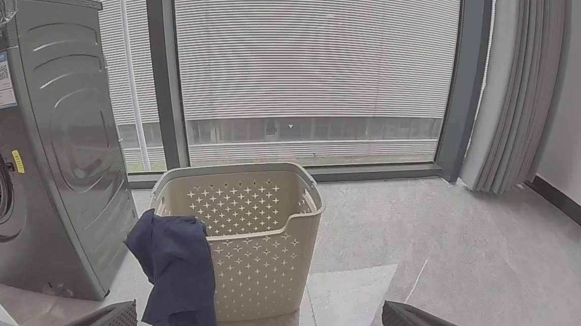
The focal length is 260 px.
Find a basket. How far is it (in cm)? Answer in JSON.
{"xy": [252, 239], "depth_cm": 51.1}
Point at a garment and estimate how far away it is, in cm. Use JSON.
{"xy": [177, 276], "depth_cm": 45.9}
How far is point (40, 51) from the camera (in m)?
0.447
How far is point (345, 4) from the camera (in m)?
1.032
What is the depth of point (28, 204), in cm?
51.0
